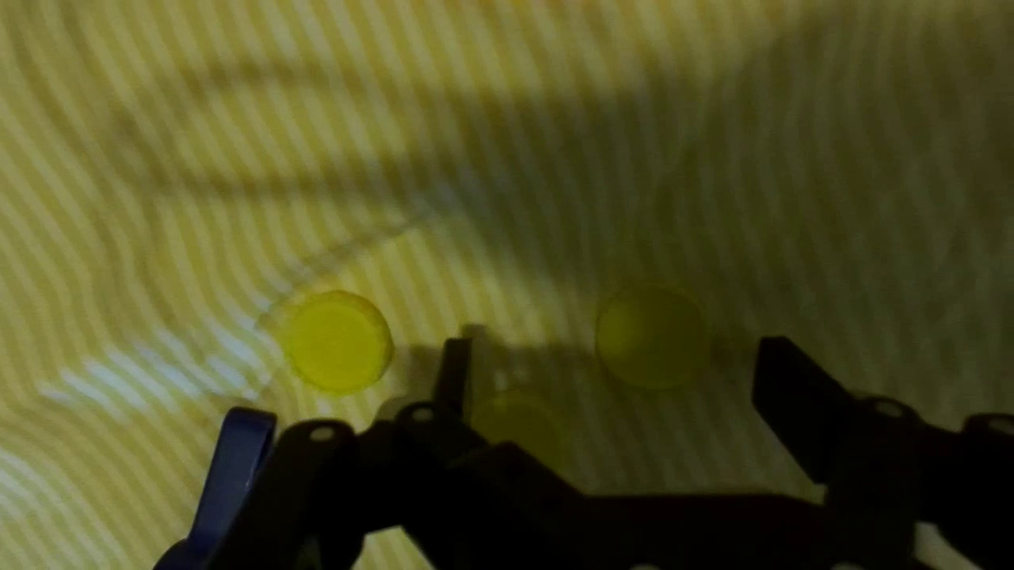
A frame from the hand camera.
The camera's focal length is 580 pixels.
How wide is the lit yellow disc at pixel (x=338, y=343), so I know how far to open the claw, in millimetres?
It's about 34 millimetres across.
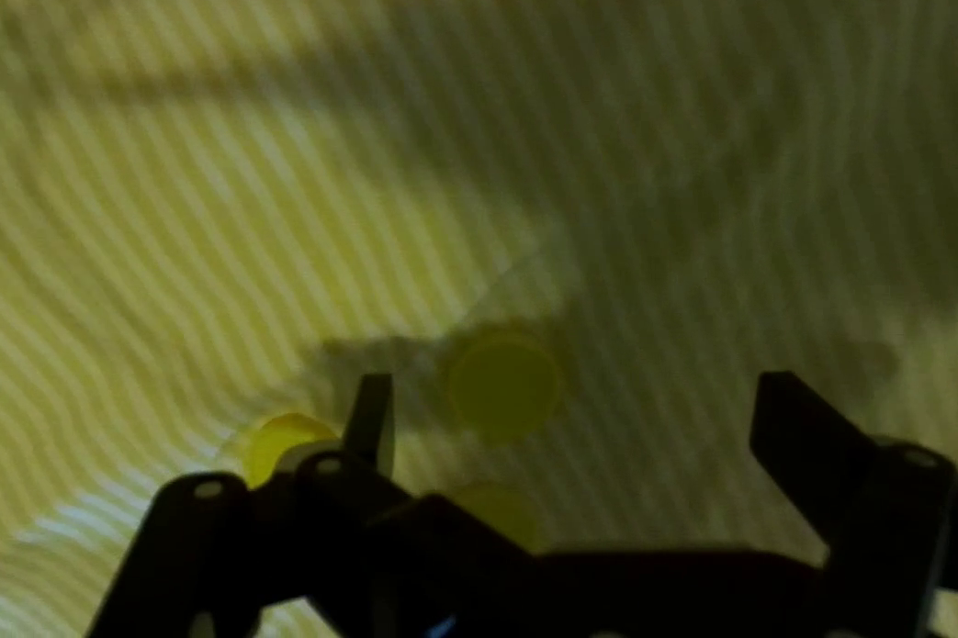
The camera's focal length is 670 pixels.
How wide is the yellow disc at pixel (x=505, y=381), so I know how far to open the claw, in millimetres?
It's about 31 millimetres across.
